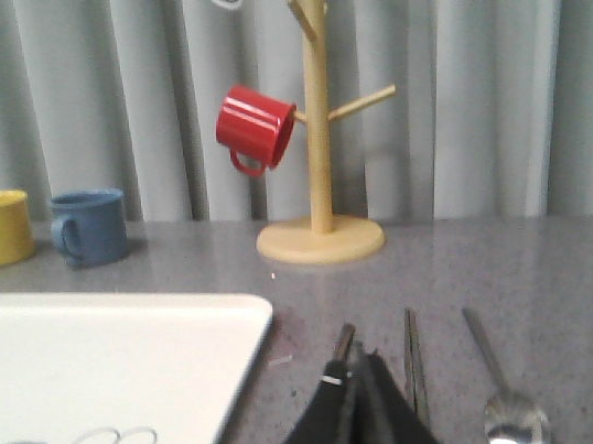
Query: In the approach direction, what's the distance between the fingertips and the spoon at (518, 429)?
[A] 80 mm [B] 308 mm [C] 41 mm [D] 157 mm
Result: D
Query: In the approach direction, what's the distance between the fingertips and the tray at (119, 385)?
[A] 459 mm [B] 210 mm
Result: B
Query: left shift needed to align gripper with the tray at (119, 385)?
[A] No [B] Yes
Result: B
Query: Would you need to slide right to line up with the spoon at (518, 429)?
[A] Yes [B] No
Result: A
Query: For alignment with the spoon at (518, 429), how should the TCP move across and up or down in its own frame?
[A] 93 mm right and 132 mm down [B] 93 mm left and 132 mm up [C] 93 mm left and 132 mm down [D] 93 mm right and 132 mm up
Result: A
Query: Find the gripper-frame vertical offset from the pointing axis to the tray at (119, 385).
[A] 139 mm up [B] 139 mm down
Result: B
